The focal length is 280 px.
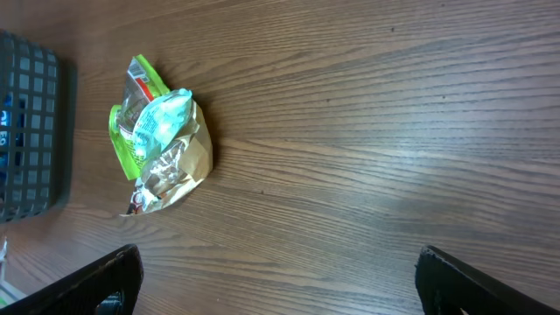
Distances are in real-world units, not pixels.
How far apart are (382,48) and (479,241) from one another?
0.229 m

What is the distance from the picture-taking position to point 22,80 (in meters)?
0.536

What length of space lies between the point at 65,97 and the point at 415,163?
0.693 metres

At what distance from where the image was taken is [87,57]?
61.6 cm

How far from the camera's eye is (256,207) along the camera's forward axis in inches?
15.84

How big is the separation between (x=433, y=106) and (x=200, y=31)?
0.365m

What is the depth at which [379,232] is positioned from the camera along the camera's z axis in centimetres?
32.4

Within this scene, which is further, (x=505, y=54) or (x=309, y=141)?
(x=309, y=141)

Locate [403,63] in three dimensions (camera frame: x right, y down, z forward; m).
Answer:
(0.142, -0.104, 0.317)

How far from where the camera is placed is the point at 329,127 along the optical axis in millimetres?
355

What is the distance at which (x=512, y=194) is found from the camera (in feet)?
0.883

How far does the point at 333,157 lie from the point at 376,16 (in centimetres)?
17.5

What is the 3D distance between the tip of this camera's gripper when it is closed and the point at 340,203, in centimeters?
26.4

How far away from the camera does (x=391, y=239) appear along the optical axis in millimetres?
318

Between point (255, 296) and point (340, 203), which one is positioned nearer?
point (340, 203)

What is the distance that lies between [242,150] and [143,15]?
13.63 inches

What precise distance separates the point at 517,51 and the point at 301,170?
0.254 m

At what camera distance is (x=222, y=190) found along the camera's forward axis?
1.414ft

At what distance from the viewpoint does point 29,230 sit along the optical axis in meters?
0.722

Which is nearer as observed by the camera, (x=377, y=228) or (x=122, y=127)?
(x=377, y=228)

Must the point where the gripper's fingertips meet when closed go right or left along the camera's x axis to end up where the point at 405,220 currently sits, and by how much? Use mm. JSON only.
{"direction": "right", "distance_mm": 142}

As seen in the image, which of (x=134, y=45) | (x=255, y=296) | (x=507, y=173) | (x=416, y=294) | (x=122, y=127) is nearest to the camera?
(x=507, y=173)

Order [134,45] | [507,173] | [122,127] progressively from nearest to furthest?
1. [507,173]
2. [122,127]
3. [134,45]

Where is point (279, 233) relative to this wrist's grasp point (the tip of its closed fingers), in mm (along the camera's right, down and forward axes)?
(3, 69, 289)

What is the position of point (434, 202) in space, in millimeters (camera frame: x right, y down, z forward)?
(167, 49, 299)

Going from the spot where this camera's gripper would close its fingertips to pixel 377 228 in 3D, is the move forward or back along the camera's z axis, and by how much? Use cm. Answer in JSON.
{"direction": "forward", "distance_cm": 23.1}

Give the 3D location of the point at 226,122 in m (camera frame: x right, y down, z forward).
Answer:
(-0.078, -0.050, 0.432)
